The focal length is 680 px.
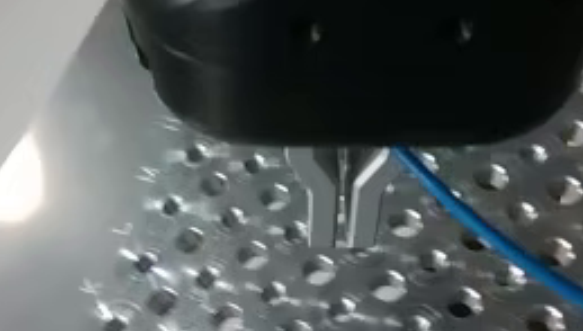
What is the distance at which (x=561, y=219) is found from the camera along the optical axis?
18.9 centimetres

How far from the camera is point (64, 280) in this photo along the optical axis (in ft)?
0.664

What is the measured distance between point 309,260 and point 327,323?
0.77 inches

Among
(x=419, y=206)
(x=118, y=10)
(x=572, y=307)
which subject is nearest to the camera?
(x=572, y=307)

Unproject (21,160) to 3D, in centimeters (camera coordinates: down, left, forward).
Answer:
(-0.1, 9.0, 23.0)

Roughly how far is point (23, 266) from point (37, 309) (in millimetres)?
16

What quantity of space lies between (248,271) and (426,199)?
5.6 cm

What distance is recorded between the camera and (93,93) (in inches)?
9.52

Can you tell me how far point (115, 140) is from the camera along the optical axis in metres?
0.228

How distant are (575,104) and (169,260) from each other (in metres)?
0.130

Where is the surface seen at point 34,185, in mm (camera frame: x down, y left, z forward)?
(7, 84, 223)

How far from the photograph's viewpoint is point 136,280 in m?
0.199

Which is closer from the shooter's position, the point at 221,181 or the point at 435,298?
the point at 435,298

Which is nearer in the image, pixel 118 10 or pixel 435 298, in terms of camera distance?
pixel 435 298

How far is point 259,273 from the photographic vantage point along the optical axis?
194 mm

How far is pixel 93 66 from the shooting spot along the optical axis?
0.815ft

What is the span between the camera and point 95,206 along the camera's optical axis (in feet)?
0.707

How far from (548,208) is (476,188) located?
20 mm

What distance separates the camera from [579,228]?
0.613ft

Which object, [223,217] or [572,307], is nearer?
[572,307]

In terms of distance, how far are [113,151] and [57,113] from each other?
2.9 cm

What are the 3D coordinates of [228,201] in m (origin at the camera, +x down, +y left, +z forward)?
(0.011, 0.019, 0.209)

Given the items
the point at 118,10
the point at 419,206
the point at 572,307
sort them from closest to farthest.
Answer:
the point at 572,307 → the point at 419,206 → the point at 118,10
